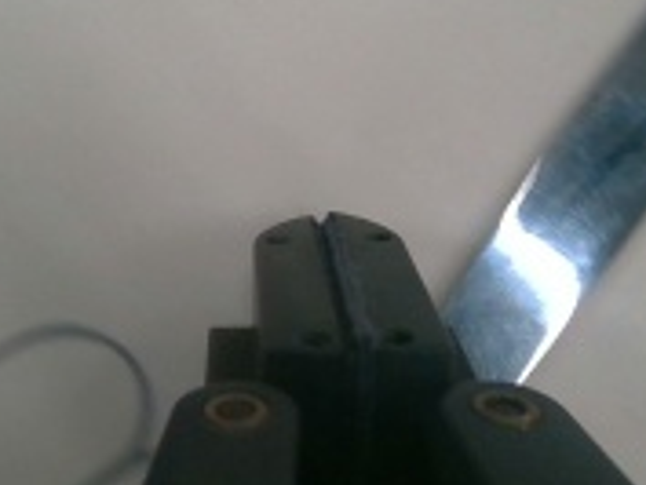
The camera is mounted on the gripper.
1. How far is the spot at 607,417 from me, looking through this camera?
11.1 cm
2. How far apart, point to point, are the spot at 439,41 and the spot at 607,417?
5.8 cm
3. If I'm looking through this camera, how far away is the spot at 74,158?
11.9 cm
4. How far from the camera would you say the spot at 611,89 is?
11.6 cm
